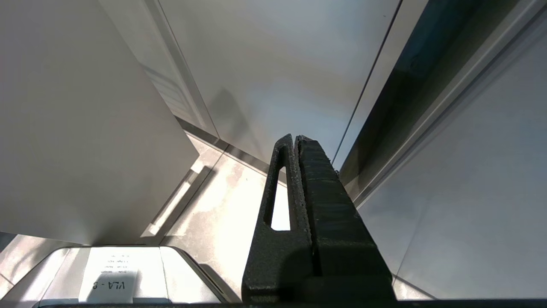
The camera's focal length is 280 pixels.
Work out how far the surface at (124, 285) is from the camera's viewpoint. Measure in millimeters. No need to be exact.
Roughly 495 mm
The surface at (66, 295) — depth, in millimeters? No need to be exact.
Roughly 486 mm
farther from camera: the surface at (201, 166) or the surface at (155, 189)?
The surface at (201, 166)
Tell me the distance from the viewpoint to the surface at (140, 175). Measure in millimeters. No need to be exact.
Roughly 572 mm
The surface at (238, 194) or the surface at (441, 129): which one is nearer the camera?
The surface at (441, 129)
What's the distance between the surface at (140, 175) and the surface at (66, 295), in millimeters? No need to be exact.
Roughly 243 mm
